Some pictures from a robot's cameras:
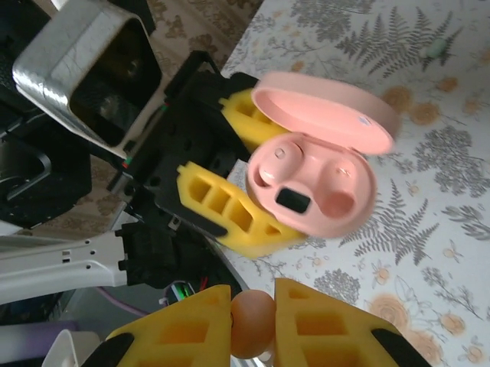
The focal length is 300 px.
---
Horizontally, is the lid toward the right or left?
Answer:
Right
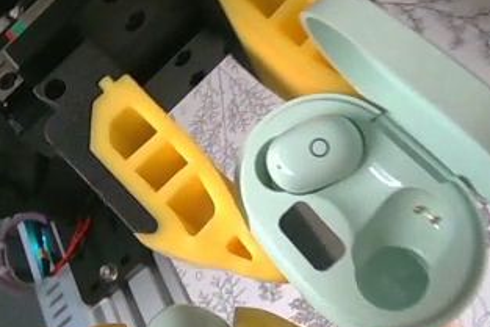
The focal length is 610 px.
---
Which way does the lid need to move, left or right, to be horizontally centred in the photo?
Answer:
Left
